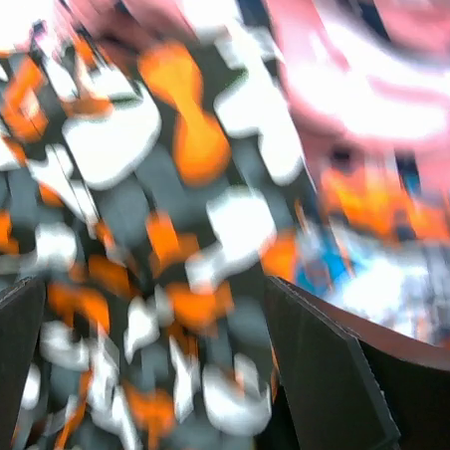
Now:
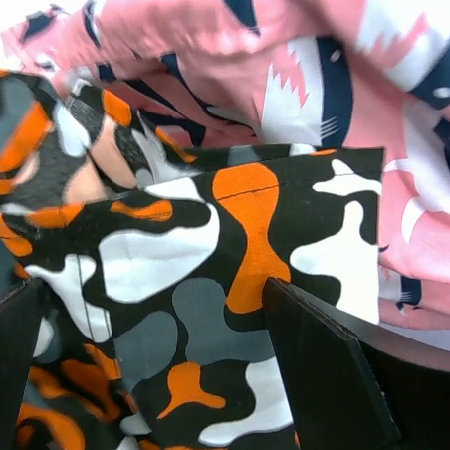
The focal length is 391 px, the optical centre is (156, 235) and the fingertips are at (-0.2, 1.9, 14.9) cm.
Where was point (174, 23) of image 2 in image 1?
out of view
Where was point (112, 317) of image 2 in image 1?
[94, 197]
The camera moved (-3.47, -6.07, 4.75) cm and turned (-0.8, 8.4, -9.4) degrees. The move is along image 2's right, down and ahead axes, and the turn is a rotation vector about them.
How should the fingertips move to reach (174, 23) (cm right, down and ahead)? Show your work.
In image 1: out of view, so can't triangulate
Depth by eye ≈ 14.4 cm
Right of the camera = (x − centre x) × depth ÷ focal length = (174 − 156) × 14.4 ÷ 391 = 0.7 cm
Down from the camera = (y − centre y) × depth ÷ focal length = (23 − 235) × 14.4 ÷ 391 = -7.8 cm
Offset = (right, down, depth) − fingertips = (0.7, -7.8, 14.4) − (-0.2, 1.9, 14.9) = (0.9, -9.7, -0.5) cm
Between the fingers? no
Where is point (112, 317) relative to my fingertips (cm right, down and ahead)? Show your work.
In image 1: (94, 197)
Lens distortion: small
With the camera's turn undone = (94, 197) rotated by (0.8, -8.4, 9.4) degrees = (41, 175)
Disparity in y = 175 − 317 = -142 px
Pixels from centre = 175 − 235 = -60 px
Depth = (focal length × move down − pixels from centre × move ahead) ÷ disparity = (391 × (-6.07) − (-60) × 4.75) ÷ (-142) = (-2373.37 − (-285)) ÷ (-142) = -2088.37 ÷ (-142) = 14.7 cm
Right of the camera = (x − centre x) × depth ÷ focal length = (112 − 156) × 14.7 ÷ 391 = -1.7 cm
Down from the camera = (y − centre y) × depth ÷ focal length = (317 − 235) × 14.7 ÷ 391 = 3.1 cm
Offset = (right, down, depth) − fingertips = (-1.7, 3.1, 14.7) − (-0.2, 1.9, 14.9) = (-1.5, 1.2, -0.2) cm
Between the fingers? yes
